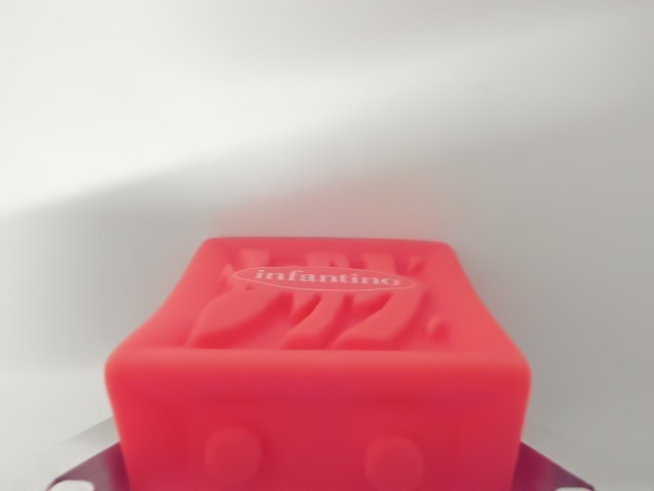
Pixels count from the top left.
(1) What's the z-distance of point <28, 249> from the camera?
Solution: 11.6 centimeters
(2) What's the z-distance of point <114, 90> from the camera?
Solution: 10.6 centimeters
(3) What's the z-distance of point <437, 202> from the camera?
Solution: 11.2 centimeters
